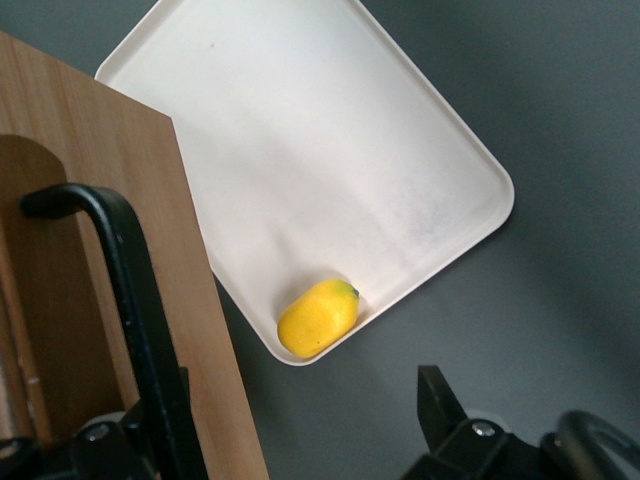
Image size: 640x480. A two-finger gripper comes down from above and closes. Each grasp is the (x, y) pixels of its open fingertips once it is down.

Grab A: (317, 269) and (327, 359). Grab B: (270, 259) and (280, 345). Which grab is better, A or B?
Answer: A

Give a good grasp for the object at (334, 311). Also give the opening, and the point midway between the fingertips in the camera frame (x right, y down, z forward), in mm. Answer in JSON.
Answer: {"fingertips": [[299, 283], [345, 344]], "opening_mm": 70, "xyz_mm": [-2, 67, 352]}

